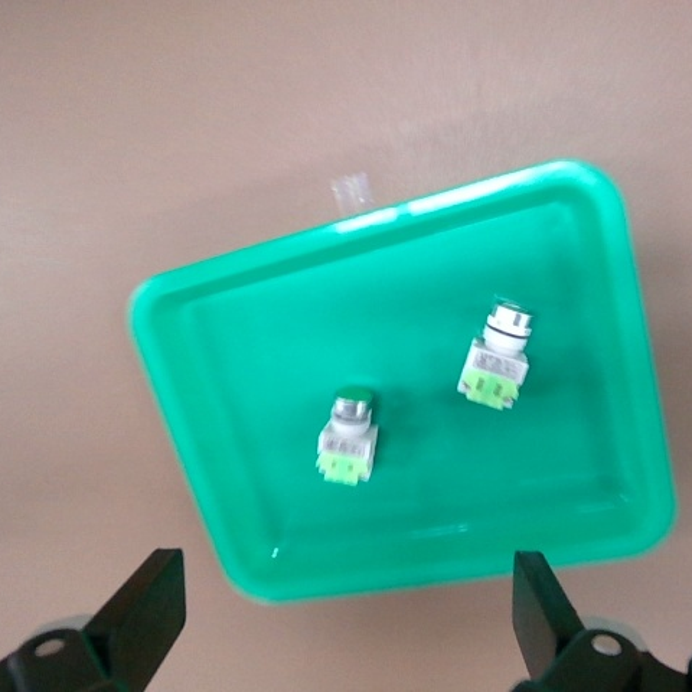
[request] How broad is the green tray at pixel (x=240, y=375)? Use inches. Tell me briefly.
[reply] 13.1 inches, roughly.
